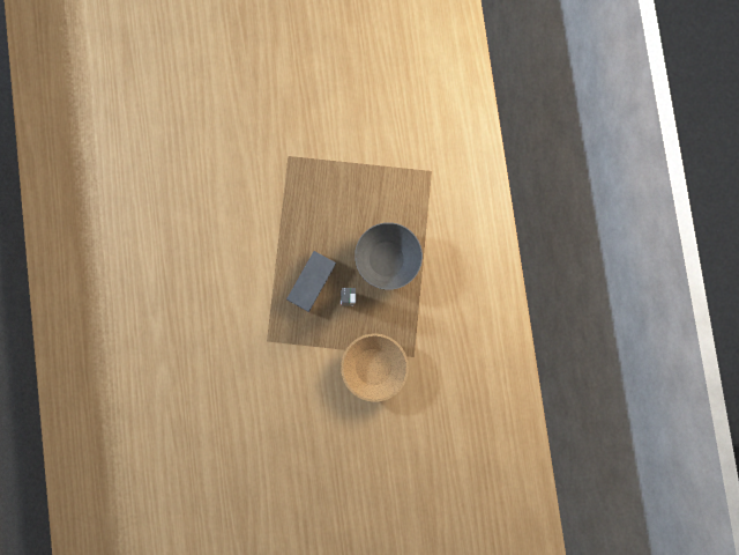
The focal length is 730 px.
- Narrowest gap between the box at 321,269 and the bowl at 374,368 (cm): 8 cm
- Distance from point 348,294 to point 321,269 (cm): 8 cm
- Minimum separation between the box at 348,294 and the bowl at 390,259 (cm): 2 cm
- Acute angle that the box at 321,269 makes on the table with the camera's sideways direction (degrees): 61°
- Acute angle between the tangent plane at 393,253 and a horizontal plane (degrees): 0°
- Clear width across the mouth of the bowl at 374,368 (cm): 10 cm
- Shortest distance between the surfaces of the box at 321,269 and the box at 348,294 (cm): 3 cm
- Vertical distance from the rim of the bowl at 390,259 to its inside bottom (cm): 4 cm
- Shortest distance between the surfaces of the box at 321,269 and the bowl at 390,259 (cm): 3 cm
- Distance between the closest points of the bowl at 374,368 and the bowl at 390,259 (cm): 7 cm
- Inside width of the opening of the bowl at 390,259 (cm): 10 cm
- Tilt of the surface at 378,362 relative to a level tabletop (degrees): 0°
